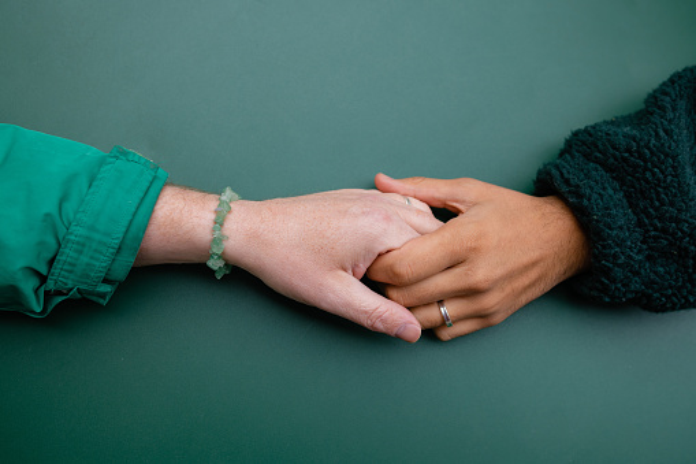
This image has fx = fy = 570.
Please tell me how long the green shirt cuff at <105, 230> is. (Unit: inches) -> about 5.1 in
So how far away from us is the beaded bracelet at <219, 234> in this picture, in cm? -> about 43.4 cm
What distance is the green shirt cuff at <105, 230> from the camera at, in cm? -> about 40.1 cm
